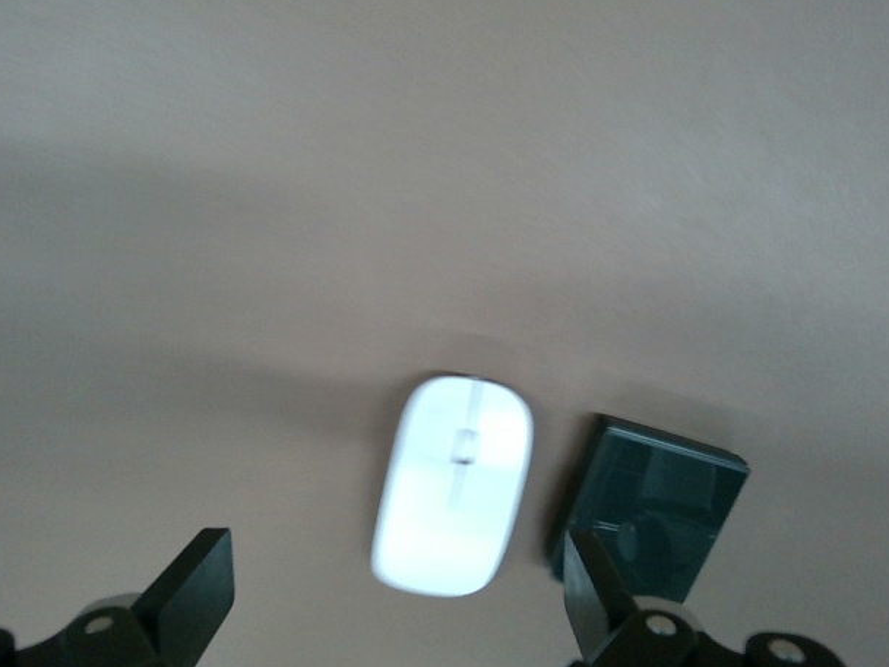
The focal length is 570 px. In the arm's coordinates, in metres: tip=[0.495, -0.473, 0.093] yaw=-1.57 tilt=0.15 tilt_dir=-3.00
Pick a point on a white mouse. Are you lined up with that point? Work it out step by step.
White mouse: pixel (461, 455)
Where the gripper would land: (406, 452)
Error right in the picture ≈ 0.024 m
Error up in the picture ≈ -0.002 m
Picture right, in the arm's axes = (cos(yaw), sin(yaw)) = (cos(-1.57), sin(-1.57)) = (0.001, -1.000)
Picture up, in the arm's axes = (-sin(yaw), cos(yaw)) = (1.000, 0.001)
Move = error right × picture right + error up × picture up = 0.024 × (0.001, -1.000) + (-0.002) × (1.000, 0.001) = (-0.002, -0.024) m
New position = tip + move = (0.495, -0.473) + (-0.002, -0.024) = (0.493, -0.497) m
Length of the move = √((-0.002)² + (-0.024)²) = 0.024 m
Lined up (within 0.02 m)? 0.024 ≥ 0.02, so no
